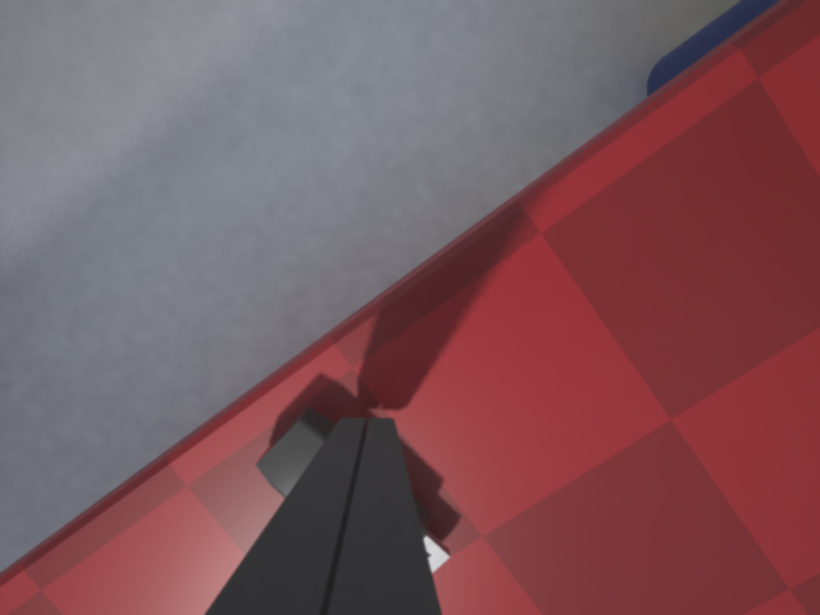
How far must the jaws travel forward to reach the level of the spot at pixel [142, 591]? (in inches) Approx. 0.3in.
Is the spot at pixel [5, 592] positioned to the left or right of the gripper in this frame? That's left.
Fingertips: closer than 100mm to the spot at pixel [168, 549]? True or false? true
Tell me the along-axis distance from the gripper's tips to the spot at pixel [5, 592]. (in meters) Roughly 0.010m ahead of the tips.
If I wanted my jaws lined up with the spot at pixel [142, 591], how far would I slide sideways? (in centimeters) About 6.2cm left.
